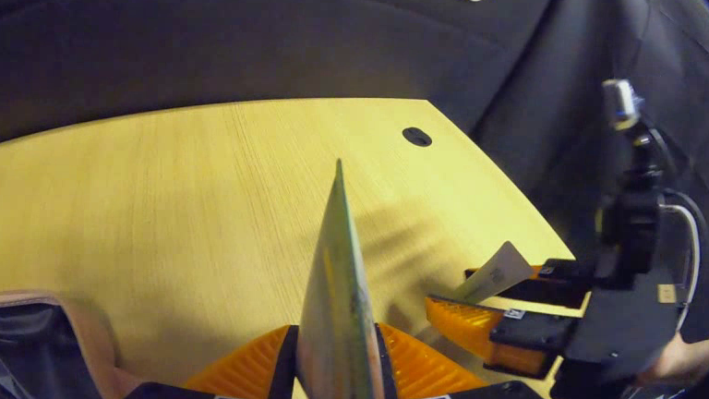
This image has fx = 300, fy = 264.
Query: What's the distance from my viewpoint to the black cloth wall seen at column 206, row 40 (cm)? Return JSON.
Result: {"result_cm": 26.9}
Query: What's the camera depth reading for point column 541, row 237 (cm)? Return JSON.
Result: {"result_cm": 47.9}
Query: Measure how far point column 488, row 246 and the wooden table seen at column 160, row 206 are from each other. Report lengths in cm. Return JSON.
Result: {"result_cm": 43.3}
Query: How far off is the wooden table seen at column 160, row 206 from whoever took this picture (cm)? Return JSON.
Result: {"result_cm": 26.5}
Query: Out of point column 431, row 272 and point column 193, row 295, which one is the farther away? Return JSON.
Result: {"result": "point column 431, row 272"}
Query: Estimate the distance from the camera to point column 205, row 6. Report lengths in cm. Return JSON.
Result: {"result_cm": 22.6}
